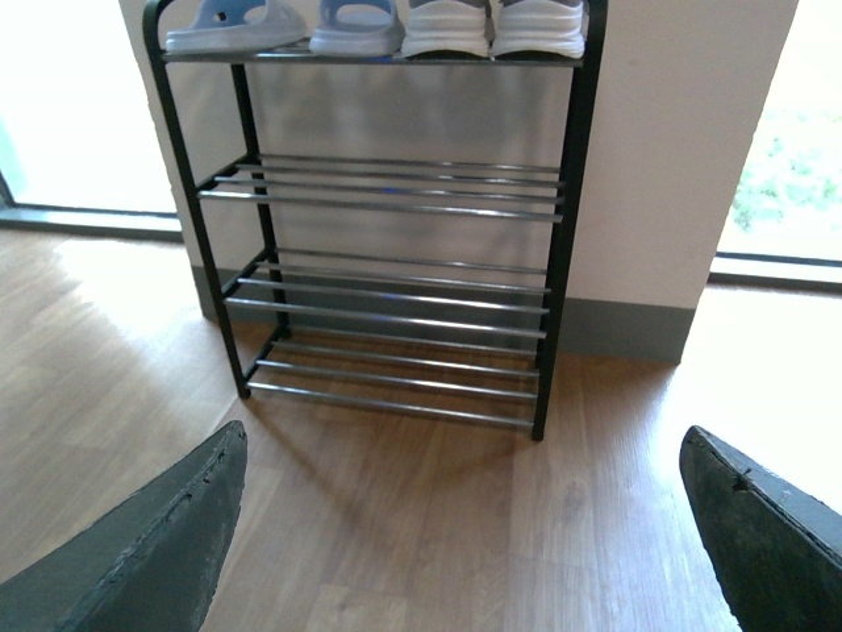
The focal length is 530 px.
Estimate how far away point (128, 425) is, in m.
0.819
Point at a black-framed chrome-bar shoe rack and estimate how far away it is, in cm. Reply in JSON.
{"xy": [434, 348], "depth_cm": 99.2}
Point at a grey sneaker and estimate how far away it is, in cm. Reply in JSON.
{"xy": [533, 25], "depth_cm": 48.6}
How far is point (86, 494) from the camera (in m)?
0.709
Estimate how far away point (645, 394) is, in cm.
86.9
